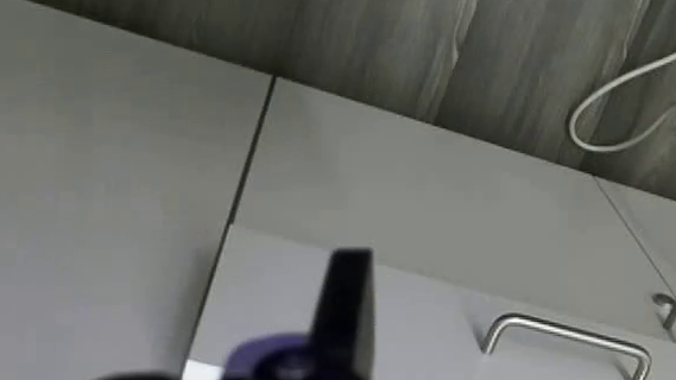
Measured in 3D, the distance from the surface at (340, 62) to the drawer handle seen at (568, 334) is 74.8 centimetres.
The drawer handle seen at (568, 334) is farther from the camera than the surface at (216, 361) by 8.0 centimetres.
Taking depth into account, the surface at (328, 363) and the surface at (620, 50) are 118.7 centimetres apart.
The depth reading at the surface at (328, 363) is 11.9 centimetres.
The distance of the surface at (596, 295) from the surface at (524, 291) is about 9.3 centimetres.
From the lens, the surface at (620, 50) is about 121.1 centimetres away.
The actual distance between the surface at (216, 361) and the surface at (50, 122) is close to 41.7 centimetres.
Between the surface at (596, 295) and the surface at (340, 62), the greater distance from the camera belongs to the surface at (340, 62).
